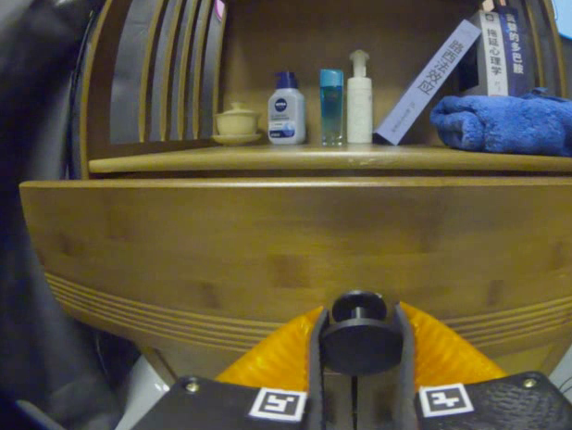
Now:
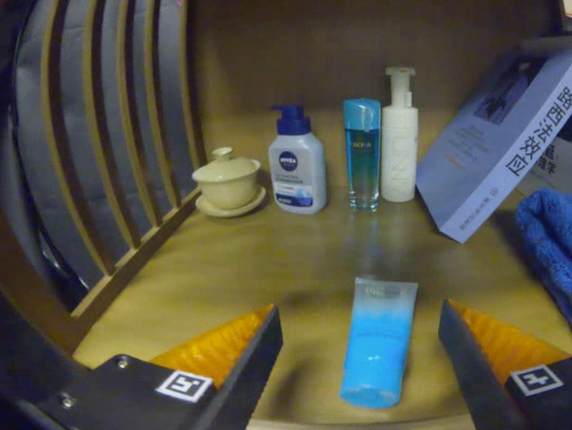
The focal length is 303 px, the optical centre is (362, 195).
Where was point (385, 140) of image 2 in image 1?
[348, 98]
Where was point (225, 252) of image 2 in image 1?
[227, 147]
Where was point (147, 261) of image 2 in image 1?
[169, 150]
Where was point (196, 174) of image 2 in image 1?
[215, 117]
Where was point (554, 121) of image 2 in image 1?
[449, 60]
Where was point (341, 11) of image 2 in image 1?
[326, 24]
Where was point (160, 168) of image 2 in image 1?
[193, 107]
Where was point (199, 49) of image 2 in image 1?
[230, 46]
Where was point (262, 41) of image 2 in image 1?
[273, 42]
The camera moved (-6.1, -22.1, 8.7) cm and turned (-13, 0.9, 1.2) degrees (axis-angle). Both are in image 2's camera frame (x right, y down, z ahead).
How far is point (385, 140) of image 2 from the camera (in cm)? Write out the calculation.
Match in image 1: (348, 98)
Lens distortion: too large to triangulate
Depth ~ 35.2 cm
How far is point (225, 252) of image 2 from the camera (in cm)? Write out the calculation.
Match in image 1: (227, 147)
Lens distortion: too large to triangulate
Depth ~ 27.2 cm
